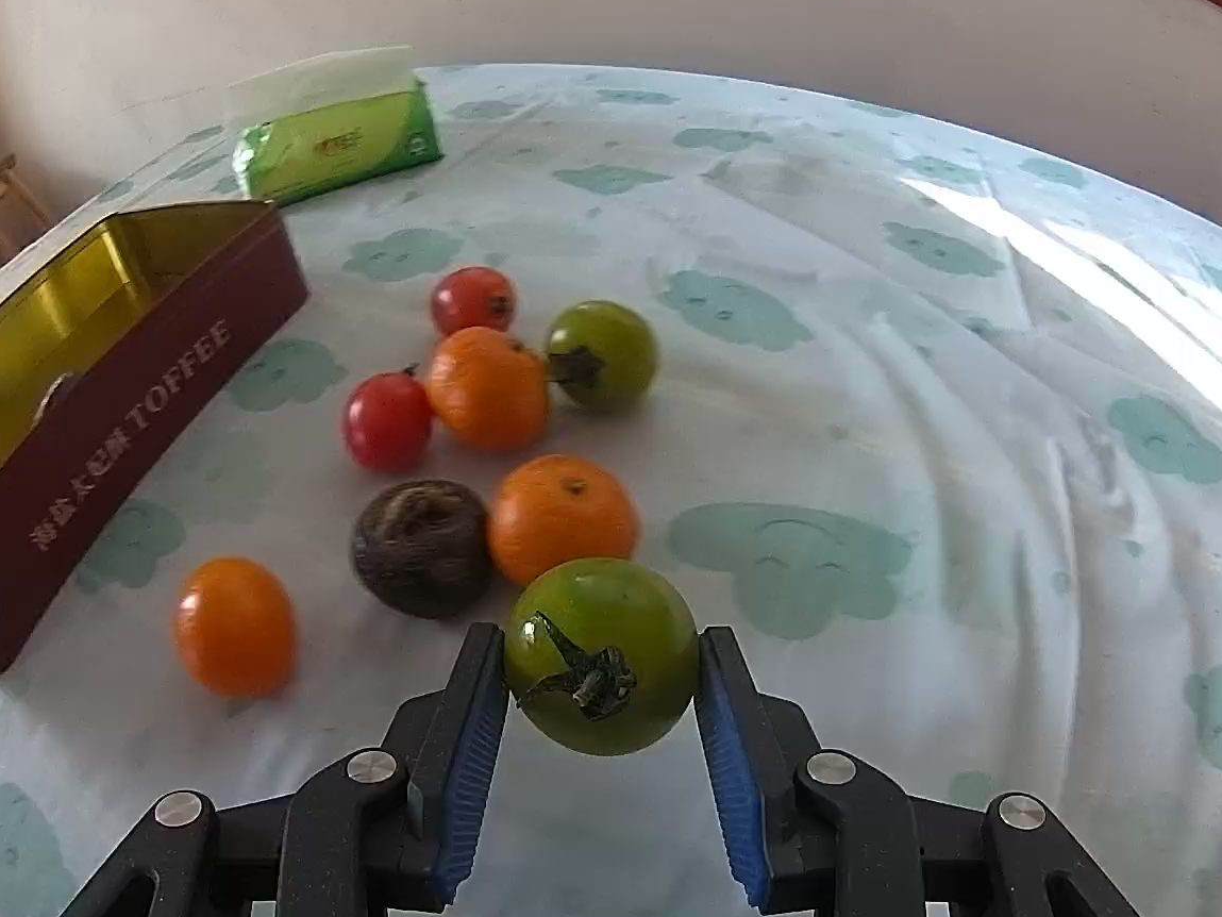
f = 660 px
Hey, quick one: which is bigger in the real world, the green tomato at pixel column 603, row 652 or the green tissue pack?
green tissue pack

which direction does the green tomato at pixel column 603, row 652 need to be dragged to reach the green tissue pack, right or left?
left

Horizontally speaking, does the dark fruit at pixel column 420, row 542 need to move left or right to be in the middle of the image?
right

Which direction on screen, down or up, brings the green tissue pack to the orange at pixel column 562, row 507?
down

compared to the dark fruit at pixel column 420, row 542, is the green tomato at pixel column 603, row 652 farther from or closer to the camera?
closer

For reaching the green tomato at pixel column 603, row 652, does the green tissue pack go up or down in the picture?
down

